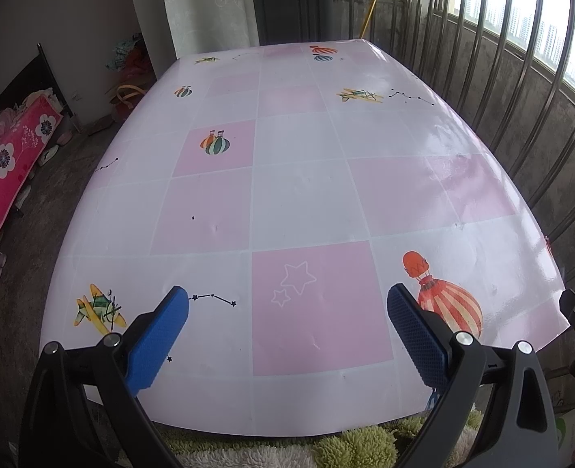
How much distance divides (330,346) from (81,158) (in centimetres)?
202.2

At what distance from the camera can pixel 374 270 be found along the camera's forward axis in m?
0.181

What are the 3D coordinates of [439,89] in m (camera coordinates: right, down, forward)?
(0.826, -0.767, 0.981)

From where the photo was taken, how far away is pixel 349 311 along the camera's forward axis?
0.543ft

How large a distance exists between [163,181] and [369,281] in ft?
0.769

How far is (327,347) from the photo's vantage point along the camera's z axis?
0.153 m

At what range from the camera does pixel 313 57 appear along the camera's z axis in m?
0.441

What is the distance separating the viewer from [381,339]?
0.497 feet

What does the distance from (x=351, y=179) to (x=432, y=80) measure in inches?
53.45

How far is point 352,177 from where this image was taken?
23.4 centimetres

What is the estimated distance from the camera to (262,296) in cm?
17.7

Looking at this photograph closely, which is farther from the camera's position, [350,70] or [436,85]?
[436,85]

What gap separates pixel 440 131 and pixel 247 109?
10.86 inches

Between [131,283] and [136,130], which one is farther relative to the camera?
[136,130]

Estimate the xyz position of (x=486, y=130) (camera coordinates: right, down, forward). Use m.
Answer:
(0.848, -0.421, 0.728)

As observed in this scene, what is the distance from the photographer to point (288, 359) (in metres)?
0.151

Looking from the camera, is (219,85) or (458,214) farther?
(219,85)

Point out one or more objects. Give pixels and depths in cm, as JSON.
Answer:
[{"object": "table", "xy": [300, 201], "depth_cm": 22.3}]
